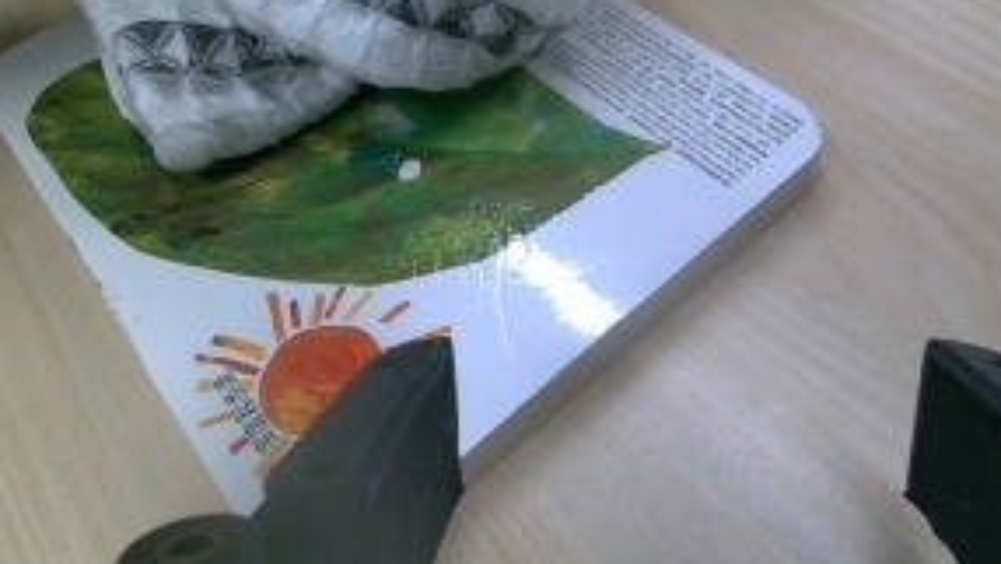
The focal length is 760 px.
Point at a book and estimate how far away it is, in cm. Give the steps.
Pixel: (502, 211)
Edges: (92, 269), (769, 218)
Span in pixels = √((769 − 92)² + (269 − 218)²) = 679 px
Actual span ≈ 13.8 cm
Distance = focal length × actual span / span in pixels = 760 × 13.8 / 679 = 15.4 cm
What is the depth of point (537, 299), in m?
0.137
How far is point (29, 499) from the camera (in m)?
0.145
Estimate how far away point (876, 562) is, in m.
0.116
